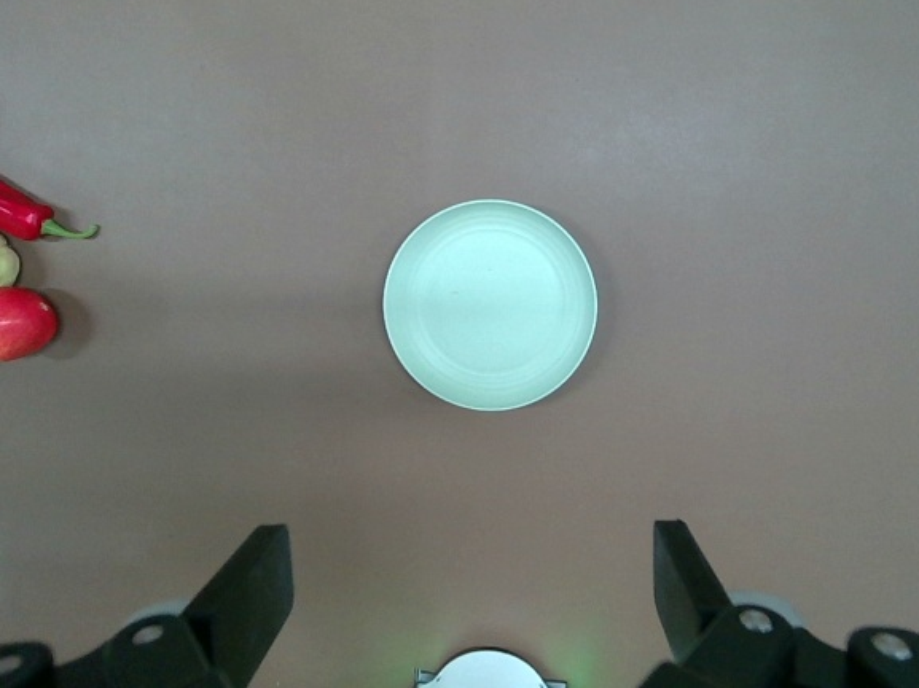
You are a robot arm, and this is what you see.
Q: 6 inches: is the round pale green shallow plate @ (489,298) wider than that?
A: Yes
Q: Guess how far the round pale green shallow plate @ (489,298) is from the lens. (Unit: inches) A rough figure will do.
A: 26 inches from the camera.
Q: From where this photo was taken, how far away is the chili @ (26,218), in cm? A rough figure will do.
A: 64 centimetres from the camera.
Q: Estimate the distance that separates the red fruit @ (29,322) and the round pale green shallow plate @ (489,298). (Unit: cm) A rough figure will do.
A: About 48 centimetres, straight-line.
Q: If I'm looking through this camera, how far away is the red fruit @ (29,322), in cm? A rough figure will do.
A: Approximately 64 centimetres.
